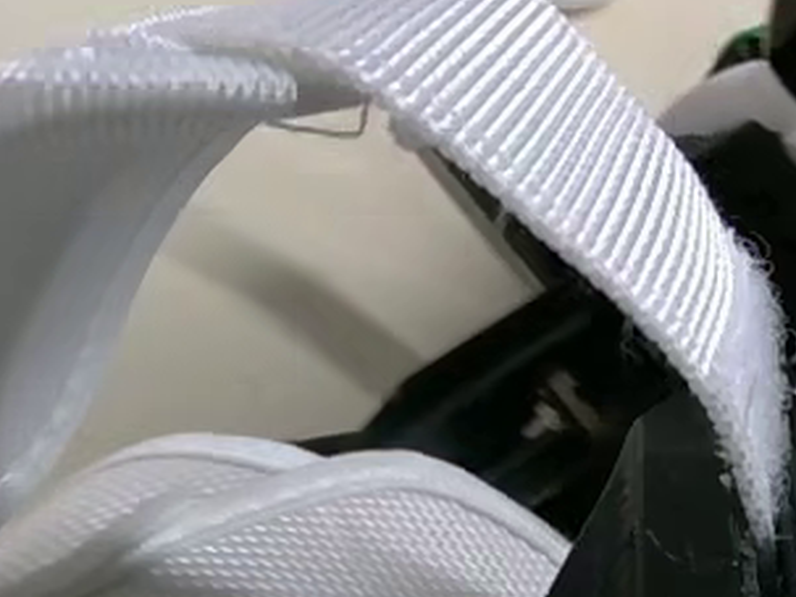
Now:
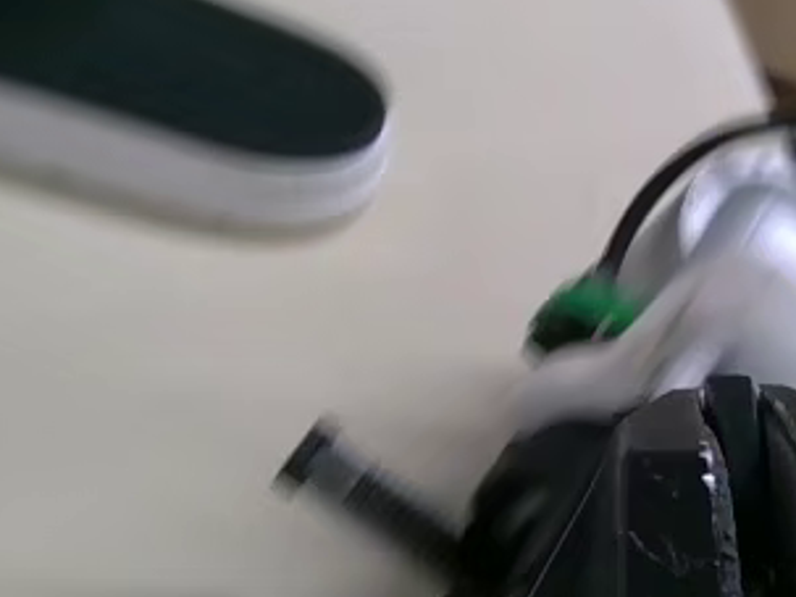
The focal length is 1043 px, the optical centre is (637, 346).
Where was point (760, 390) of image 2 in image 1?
on the gripper
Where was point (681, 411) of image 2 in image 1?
on the gripper
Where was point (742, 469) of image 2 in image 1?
on the gripper
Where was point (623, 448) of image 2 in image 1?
on the gripper
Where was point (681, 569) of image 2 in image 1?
on the gripper
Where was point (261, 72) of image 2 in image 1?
out of view
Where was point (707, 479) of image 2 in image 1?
on the gripper
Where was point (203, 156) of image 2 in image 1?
out of view
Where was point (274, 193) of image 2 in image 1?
out of view
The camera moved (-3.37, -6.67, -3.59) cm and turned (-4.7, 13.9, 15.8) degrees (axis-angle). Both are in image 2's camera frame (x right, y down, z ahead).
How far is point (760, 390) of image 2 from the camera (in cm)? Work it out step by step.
In image 1: it moves with the camera, so can't triangulate
Estimated depth ≈ 9.6 cm
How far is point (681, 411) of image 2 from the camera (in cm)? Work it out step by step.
In image 1: it moves with the camera, so can't triangulate
Estimated depth ≈ 8.7 cm
